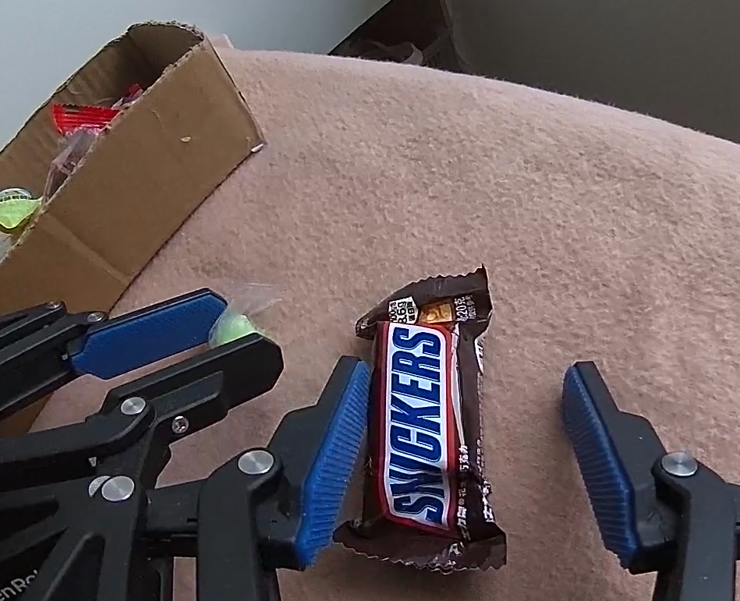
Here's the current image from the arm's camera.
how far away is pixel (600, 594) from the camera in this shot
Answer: 91 mm
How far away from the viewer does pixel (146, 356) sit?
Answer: 152 mm
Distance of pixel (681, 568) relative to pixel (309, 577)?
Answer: 102 mm
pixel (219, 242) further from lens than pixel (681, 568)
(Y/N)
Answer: Y
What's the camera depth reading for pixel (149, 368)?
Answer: 177 mm
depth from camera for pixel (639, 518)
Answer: 63 mm
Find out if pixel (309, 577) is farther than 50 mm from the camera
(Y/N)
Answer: Y
